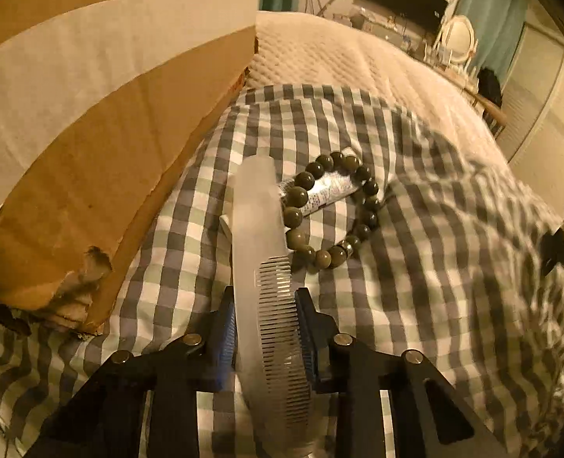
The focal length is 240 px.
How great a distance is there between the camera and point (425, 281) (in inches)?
4.47

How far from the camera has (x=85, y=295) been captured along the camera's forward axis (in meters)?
0.060

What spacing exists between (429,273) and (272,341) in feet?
0.300

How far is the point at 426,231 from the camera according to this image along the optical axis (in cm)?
12.9

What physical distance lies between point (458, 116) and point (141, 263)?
489mm

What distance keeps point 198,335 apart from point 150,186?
64 mm

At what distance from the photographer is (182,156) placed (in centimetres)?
12.5

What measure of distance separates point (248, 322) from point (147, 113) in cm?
9.4

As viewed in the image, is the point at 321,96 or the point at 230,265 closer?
the point at 230,265

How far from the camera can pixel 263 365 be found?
9.1 centimetres

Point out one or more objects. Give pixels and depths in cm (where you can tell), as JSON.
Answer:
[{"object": "dark bead bracelet", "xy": [368, 216]}, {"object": "taped cardboard box", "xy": [99, 123], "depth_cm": 4.9}, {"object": "frosted white comb", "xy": [259, 240], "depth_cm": 11.4}, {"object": "small silver tube", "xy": [329, 191], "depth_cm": 14.8}, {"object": "checked cloth", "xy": [432, 279], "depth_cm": 11.3}]

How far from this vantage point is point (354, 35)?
0.276 meters

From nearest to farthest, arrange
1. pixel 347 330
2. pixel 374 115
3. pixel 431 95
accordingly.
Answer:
pixel 347 330
pixel 374 115
pixel 431 95

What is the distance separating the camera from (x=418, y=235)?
130mm

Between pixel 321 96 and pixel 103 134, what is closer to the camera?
pixel 103 134

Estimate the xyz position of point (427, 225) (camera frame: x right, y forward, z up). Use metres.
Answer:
(0.091, 0.131, 0.003)

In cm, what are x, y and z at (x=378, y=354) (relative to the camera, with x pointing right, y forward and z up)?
(3.5, 7.3, -4.5)

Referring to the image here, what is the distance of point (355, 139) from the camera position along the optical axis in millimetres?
178
